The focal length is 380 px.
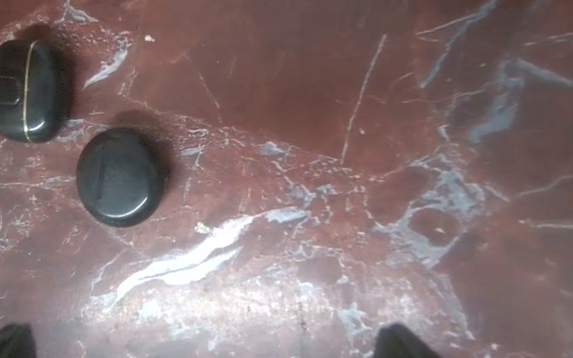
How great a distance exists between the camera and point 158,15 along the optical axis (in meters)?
0.186

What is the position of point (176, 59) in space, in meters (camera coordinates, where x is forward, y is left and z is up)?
(0.190, 0.060, 0.060)

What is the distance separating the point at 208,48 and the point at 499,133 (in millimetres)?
140

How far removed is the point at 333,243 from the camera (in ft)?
0.667

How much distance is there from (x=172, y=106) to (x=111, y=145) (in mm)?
38

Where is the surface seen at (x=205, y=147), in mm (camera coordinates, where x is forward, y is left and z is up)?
(197, 45, 16)

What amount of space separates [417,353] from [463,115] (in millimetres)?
128

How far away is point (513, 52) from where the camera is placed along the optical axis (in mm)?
189

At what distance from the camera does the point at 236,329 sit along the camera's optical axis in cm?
21.2

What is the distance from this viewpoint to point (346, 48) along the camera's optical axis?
18.9 cm

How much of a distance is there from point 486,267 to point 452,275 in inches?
0.57

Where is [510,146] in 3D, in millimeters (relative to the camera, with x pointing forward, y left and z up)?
(195, -96, 15)

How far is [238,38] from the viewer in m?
0.188

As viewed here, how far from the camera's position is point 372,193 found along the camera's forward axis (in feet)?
0.654

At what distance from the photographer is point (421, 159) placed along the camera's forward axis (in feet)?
0.645

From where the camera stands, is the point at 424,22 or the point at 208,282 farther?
the point at 208,282

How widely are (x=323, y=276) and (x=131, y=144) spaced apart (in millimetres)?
115

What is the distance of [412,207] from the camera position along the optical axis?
200 mm

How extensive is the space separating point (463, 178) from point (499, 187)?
0.048 feet
